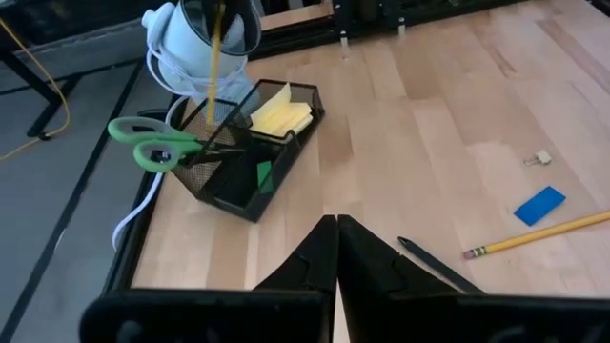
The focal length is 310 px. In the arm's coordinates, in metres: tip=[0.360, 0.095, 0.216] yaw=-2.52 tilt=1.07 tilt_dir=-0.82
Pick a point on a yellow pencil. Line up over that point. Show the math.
Yellow pencil: at (583, 222)
Spot straight below the gripper: below the image
Gap right in the image ≈ 0.217 m
Gap up in the image ≈ 0.102 m
Image right, in the arm's axes = (cos(yaw), sin(yaw)) = (cos(-2.52), sin(-2.52)) = (-0.813, -0.582)
Image up, in the arm's axes = (-sin(yaw), cos(yaw)) = (0.582, -0.813)
Move = gap right · image right + gap up · image up = 0.217 · (-0.813, -0.582) + 0.102 · (0.582, -0.813) = (-0.117, -0.209) m
Goal = tip + move = (0.360, 0.095) + (-0.117, -0.209) = (0.243, -0.114) m
Distance to move = √((-0.117)² + (-0.209)²) = 0.240 m
Lined up already (within 0.02 m)? 0.240 ≥ 0.02, so no
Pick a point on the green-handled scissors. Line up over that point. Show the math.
Green-handled scissors: at (162, 138)
Spot straight below the gripper: below the image
Gap right in the image ≈ -0.193 m
Gap up in the image ≈ 0.187 m
Image right, in the arm's axes = (cos(yaw), sin(yaw)) = (cos(-2.52), sin(-2.52)) = (-0.813, -0.582)
Image up, in the arm's axes = (-sin(yaw), cos(yaw)) = (0.582, -0.813)
Move = gap right · image right + gap up · image up = -0.193 · (-0.813, -0.582) + 0.187 · (0.582, -0.813) = (0.266, -0.040) m
Goal = tip + move = (0.360, 0.095) + (0.266, -0.040) = (0.626, 0.055) m
Distance to move = √(0.266² + (-0.040)²) = 0.269 m
Lined up already (within 0.02 m)? 0.269 ≥ 0.02, so no
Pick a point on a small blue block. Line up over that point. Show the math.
Small blue block: at (549, 198)
Spot straight below the gripper: below the image
Gap right in the image ≈ 0.198 m
Gap up in the image ≈ 0.131 m
Image right, in the arm's axes = (cos(yaw), sin(yaw)) = (cos(-2.52), sin(-2.52)) = (-0.813, -0.582)
Image up, in the arm's axes = (-sin(yaw), cos(yaw)) = (0.582, -0.813)
Move = gap right · image right + gap up · image up = 0.198 · (-0.813, -0.582) + 0.131 · (0.582, -0.813) = (-0.085, -0.222) m
Goal = tip + move = (0.360, 0.095) + (-0.085, -0.222) = (0.275, -0.127) m
Distance to move = √((-0.085)² + (-0.222)²) = 0.238 m
Lined up already (within 0.02 m)? 0.238 ≥ 0.02, so no
